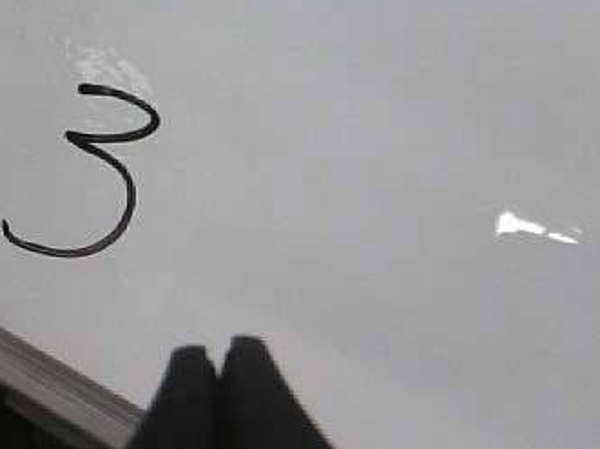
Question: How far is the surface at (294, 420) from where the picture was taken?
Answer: 9.4 cm

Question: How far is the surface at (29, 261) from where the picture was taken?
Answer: 35.1 cm

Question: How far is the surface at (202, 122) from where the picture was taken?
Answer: 32.4 cm

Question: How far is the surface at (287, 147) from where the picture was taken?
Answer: 31.3 cm

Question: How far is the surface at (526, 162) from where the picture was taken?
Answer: 28.6 cm

